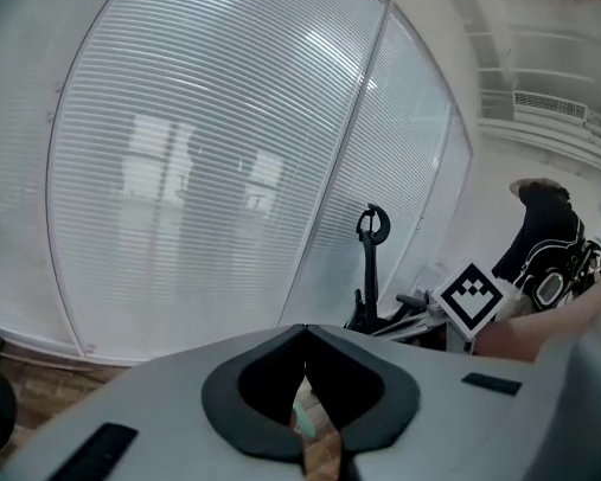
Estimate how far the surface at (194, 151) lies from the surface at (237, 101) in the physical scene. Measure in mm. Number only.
230
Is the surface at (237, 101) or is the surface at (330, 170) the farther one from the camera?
surface at (330, 170)
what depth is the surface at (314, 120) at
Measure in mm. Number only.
673
